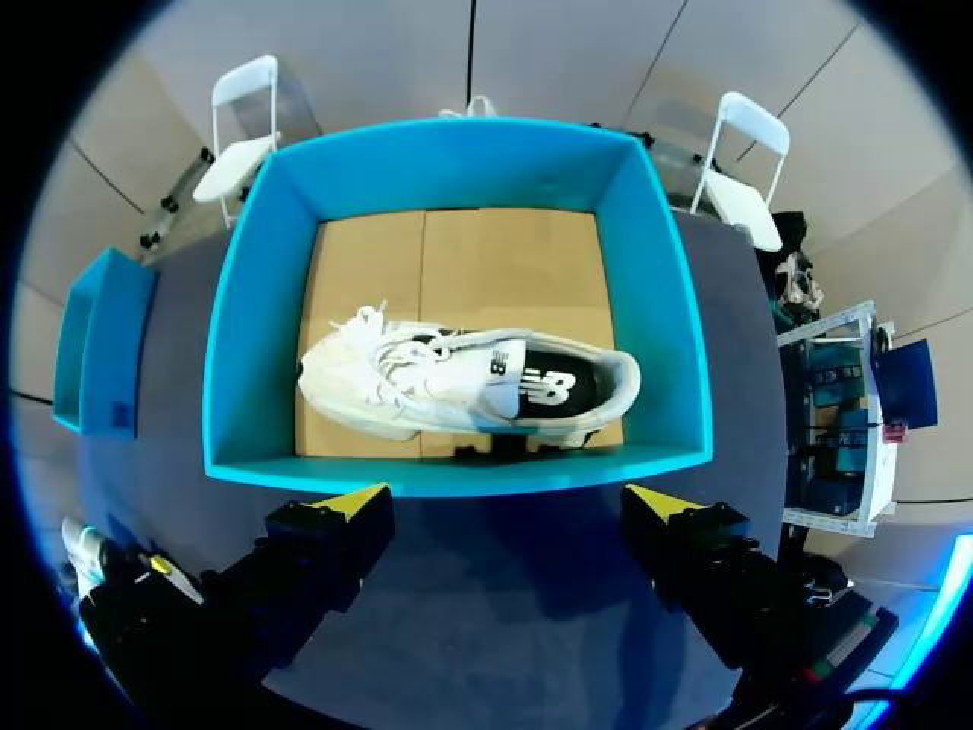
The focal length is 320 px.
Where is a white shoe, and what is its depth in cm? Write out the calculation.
Pixel: (458, 388)
Opposite edges: (459, 434), (477, 331)
Size in the image = sqrt((477 - 459)**2 + (434 - 331)**2) = 105 px
Real size ~ 7.4 cm
Distance from the camera = focal length * real size / size in the image = 320 * 7.4 / 105 = 22.6 cm
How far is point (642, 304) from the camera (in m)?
0.278
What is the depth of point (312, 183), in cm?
25.3
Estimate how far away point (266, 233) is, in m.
0.221
